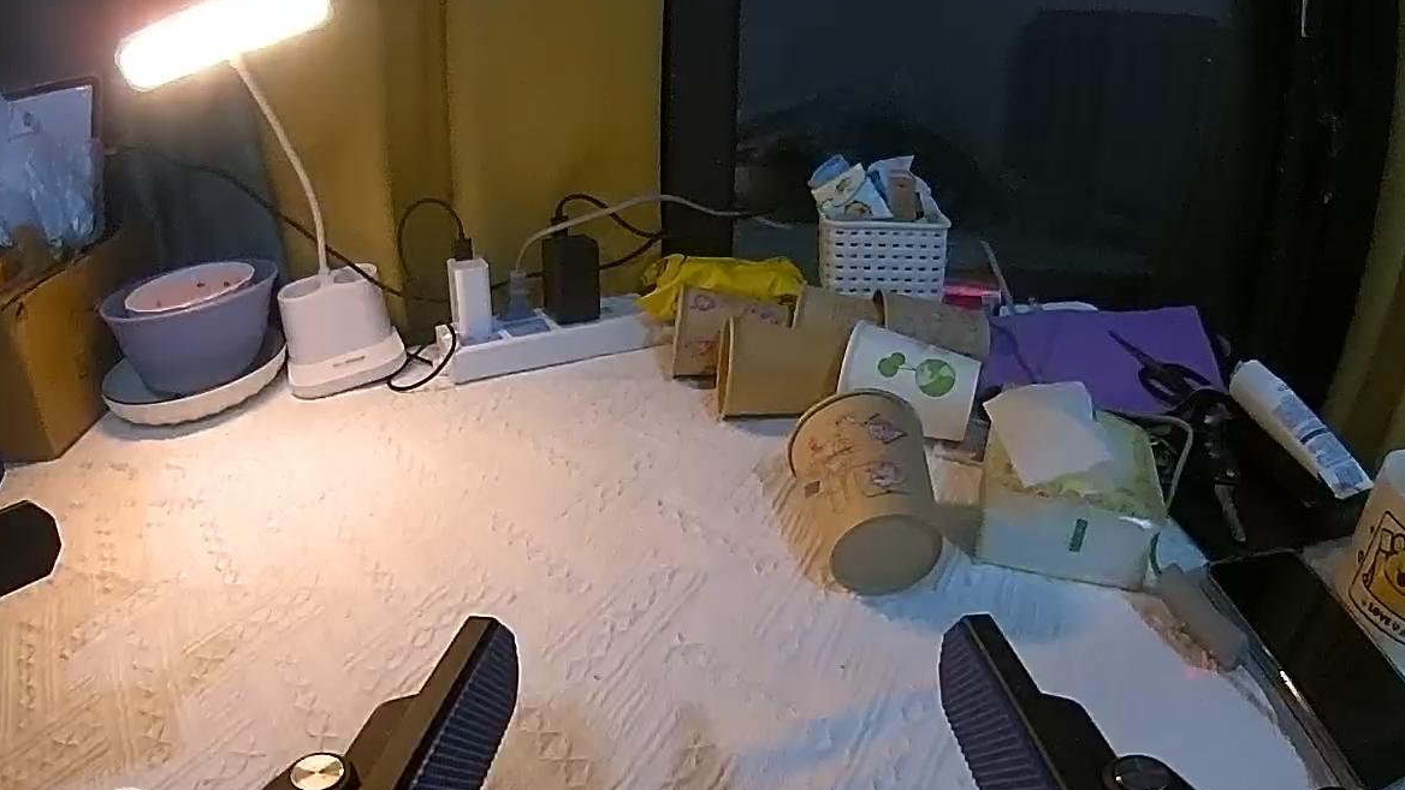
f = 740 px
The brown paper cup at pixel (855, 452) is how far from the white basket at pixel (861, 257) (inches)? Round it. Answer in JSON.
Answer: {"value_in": 10}
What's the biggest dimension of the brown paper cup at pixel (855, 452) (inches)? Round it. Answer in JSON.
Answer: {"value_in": 4}
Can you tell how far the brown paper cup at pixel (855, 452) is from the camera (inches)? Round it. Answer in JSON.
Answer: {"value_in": 13}
